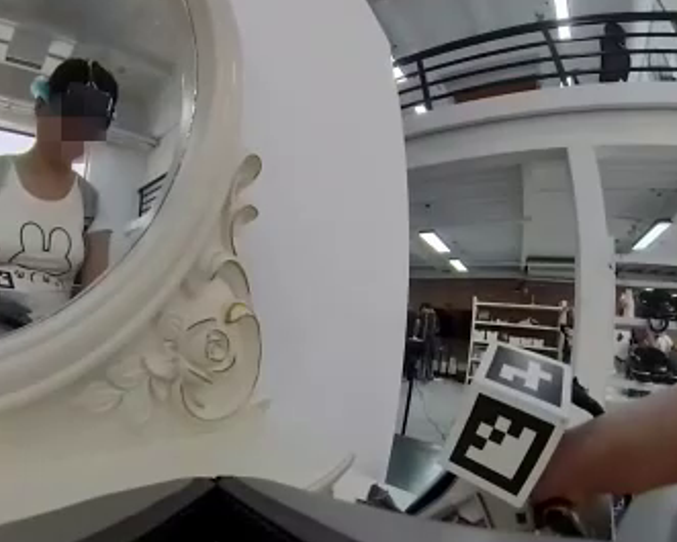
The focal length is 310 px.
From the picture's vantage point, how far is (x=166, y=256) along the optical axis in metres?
0.240

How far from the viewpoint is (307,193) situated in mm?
482

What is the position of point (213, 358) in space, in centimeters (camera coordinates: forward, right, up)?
(26.8, -11.5, -8.4)

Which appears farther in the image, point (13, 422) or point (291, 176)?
point (291, 176)

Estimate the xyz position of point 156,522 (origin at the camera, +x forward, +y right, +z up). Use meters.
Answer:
(0.053, -0.041, -0.065)

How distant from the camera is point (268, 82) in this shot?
41.6cm

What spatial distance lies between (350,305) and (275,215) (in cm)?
26.8

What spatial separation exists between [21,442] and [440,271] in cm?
540.6

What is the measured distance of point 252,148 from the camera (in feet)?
1.235

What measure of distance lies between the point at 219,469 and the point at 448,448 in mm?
246

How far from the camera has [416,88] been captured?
10.582 ft

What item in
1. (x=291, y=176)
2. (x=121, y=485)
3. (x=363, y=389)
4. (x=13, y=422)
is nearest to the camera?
(x=13, y=422)

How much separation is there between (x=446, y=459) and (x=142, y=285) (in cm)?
26.4

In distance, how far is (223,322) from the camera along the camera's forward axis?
1.019ft

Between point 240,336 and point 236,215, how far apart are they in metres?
0.134

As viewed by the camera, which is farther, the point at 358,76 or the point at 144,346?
the point at 358,76

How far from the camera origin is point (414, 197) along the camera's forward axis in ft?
13.051

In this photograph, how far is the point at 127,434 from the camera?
20.0 cm

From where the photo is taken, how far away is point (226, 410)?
29.9cm

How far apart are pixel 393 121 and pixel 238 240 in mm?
840

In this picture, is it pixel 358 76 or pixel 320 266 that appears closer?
pixel 320 266

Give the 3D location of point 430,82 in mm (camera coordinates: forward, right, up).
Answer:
(3167, 1038, 1899)

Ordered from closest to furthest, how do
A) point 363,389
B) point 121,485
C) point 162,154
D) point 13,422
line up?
1. point 13,422
2. point 121,485
3. point 162,154
4. point 363,389
